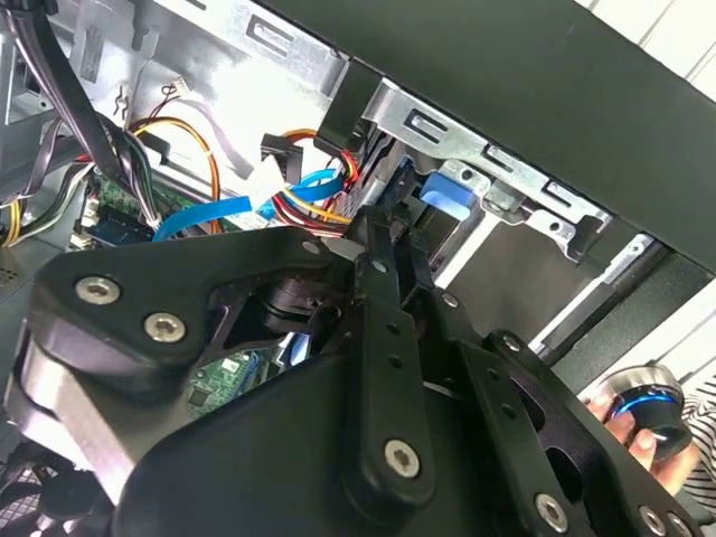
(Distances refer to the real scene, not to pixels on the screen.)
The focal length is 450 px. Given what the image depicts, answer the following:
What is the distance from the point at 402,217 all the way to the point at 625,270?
7.5 centimetres

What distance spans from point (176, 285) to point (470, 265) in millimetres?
235

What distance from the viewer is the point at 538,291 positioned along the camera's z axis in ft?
0.635

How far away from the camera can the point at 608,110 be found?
11.4 cm

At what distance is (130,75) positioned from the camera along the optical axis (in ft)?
0.728

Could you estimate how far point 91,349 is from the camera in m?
0.063

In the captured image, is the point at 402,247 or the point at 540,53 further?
the point at 402,247

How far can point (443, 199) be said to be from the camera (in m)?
0.141

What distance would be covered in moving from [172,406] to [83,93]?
0.149 meters

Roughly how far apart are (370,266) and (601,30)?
79mm

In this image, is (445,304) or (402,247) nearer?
(445,304)

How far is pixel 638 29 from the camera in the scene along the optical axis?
0.865 ft

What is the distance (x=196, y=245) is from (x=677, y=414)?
0.429 meters

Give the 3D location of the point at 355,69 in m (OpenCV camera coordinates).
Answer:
(0.000, -0.052, 0.116)

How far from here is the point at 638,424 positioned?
0.363 metres

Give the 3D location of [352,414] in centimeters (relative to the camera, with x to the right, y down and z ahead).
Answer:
(0.0, 2.3, 7.0)

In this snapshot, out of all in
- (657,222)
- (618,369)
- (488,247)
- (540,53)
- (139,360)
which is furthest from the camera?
(618,369)

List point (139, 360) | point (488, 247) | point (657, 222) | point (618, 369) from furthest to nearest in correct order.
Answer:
point (618, 369), point (488, 247), point (657, 222), point (139, 360)

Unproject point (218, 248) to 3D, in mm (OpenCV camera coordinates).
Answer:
(-29, -4, 93)

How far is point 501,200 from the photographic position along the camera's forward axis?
15.3cm

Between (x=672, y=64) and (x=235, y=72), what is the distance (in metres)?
0.273

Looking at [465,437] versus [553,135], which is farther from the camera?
[553,135]

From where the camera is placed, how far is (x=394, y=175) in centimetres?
15.6
